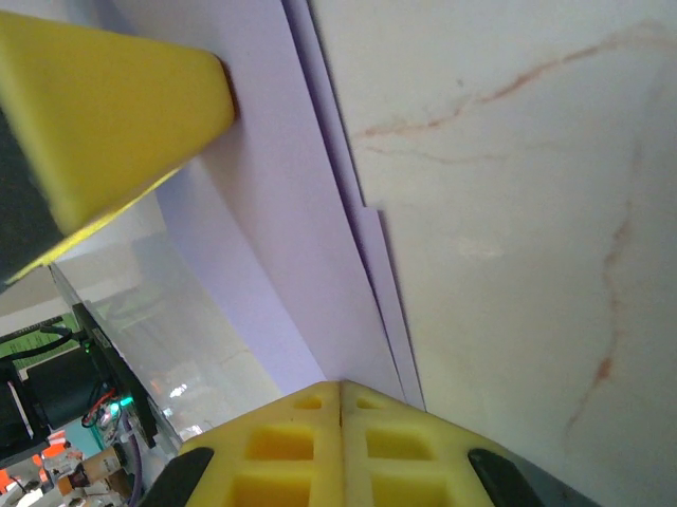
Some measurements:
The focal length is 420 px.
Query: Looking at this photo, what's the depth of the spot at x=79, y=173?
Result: ~6.9 centimeters
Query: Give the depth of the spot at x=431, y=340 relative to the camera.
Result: ~6.8 centimeters
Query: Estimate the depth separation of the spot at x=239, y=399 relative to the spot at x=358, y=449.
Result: ~9.2 centimeters
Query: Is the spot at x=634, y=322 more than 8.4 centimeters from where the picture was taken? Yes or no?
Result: no
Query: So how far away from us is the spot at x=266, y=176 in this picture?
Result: ~8.8 centimeters
